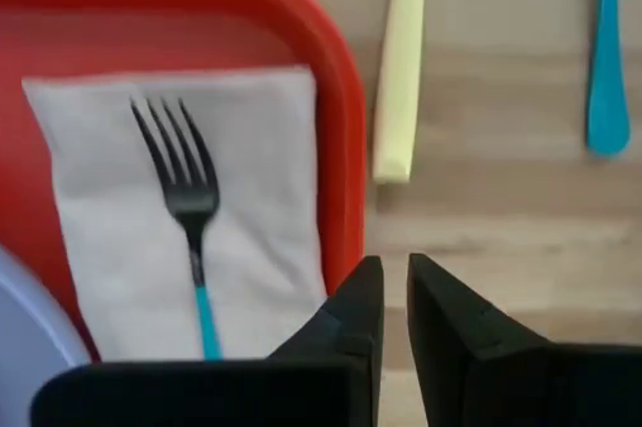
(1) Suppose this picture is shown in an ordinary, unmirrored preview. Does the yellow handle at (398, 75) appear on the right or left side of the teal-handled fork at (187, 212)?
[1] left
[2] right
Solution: 2
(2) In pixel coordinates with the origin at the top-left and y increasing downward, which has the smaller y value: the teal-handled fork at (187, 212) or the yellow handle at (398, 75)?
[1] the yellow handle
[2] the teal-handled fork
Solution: 1
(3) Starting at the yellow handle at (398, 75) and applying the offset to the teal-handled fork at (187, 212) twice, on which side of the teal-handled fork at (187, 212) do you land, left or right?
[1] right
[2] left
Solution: 2
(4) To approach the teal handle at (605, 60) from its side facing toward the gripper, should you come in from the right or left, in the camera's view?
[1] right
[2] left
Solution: 2
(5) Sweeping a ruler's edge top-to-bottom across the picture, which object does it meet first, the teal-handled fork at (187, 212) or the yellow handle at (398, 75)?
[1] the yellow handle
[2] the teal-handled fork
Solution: 1
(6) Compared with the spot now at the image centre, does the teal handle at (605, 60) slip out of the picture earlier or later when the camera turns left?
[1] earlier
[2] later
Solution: 1
